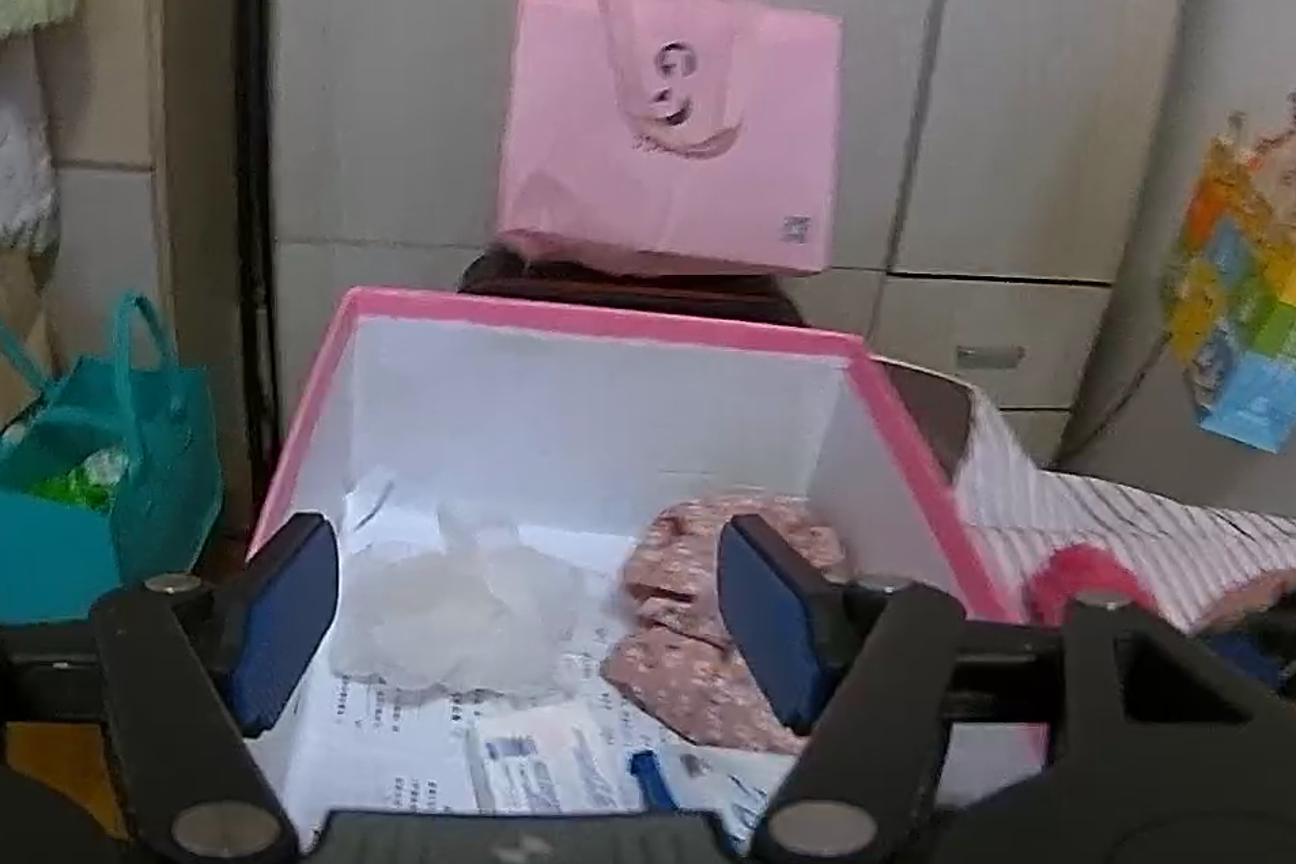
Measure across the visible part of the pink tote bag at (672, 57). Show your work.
True size ~ 30.7 cm
Opposite edges: (515, 45), (837, 70)
Apparent size = sqrt((837 - 515)**2 + (70 - 45)**2) = 323 px
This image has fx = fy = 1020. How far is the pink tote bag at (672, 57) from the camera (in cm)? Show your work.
Distance from the camera = focal length * true size / apparent size = 1020 * 30.7 / 323 = 96.9 cm
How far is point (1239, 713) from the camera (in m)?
0.065
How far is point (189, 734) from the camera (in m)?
0.074
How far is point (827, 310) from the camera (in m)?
1.141
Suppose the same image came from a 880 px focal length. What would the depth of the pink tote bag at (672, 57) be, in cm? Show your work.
Distance from the camera = focal length * true size / apparent size = 880 * 30.7 / 323 = 83.6 cm
